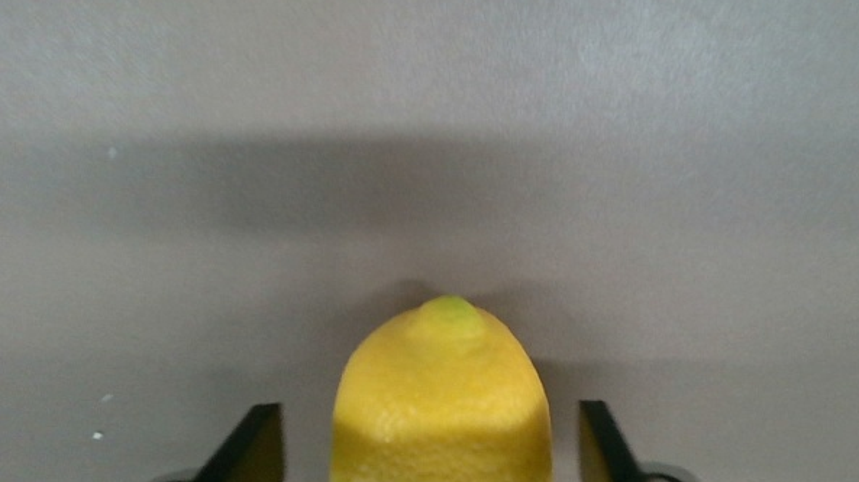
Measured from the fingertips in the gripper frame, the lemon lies 5 millimetres to the right, 16 millimetres up and 31 millimetres back.
